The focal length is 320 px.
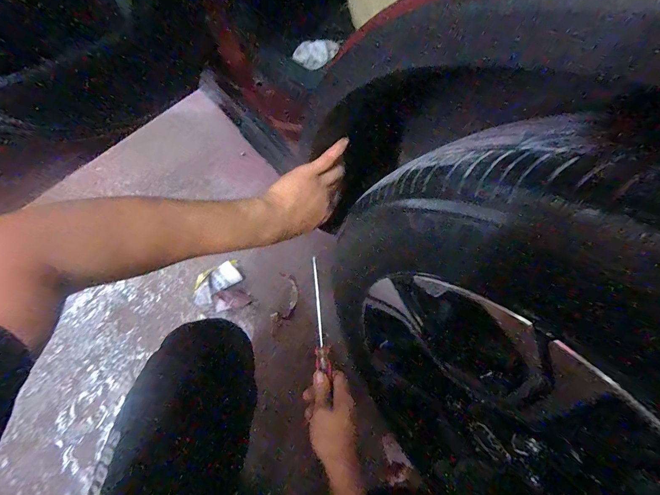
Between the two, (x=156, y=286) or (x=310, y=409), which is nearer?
(x=310, y=409)

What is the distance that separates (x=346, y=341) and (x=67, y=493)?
27.24 inches

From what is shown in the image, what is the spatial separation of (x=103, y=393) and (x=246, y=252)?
19.43 inches

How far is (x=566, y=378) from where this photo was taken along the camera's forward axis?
1.027 feet

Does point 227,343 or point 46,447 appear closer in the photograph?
point 227,343

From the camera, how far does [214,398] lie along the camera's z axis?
1.500 ft

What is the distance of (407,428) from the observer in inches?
15.85

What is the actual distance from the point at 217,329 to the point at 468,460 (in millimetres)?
369

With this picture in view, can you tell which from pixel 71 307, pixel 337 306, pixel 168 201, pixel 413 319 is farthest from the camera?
pixel 71 307

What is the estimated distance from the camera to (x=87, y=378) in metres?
0.762

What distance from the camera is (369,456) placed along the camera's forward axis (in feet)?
1.325

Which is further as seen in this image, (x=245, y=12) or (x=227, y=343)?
(x=245, y=12)

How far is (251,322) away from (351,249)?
506 millimetres

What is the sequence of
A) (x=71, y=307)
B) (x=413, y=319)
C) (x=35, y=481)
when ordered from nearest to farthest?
1. (x=413, y=319)
2. (x=35, y=481)
3. (x=71, y=307)

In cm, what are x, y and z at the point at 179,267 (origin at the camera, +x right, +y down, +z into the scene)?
(-45.8, 6.3, 95.7)

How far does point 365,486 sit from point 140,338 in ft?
2.317

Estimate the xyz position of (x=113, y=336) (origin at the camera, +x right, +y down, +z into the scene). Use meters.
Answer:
(-0.576, 0.239, 0.832)

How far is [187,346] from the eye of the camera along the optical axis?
0.468 m

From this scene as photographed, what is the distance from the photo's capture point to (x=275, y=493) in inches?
15.94

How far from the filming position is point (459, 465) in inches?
13.87

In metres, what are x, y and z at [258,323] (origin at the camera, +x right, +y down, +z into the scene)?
(-0.200, 0.212, 0.876)

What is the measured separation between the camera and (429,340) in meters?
0.422

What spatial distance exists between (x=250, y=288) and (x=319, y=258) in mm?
487
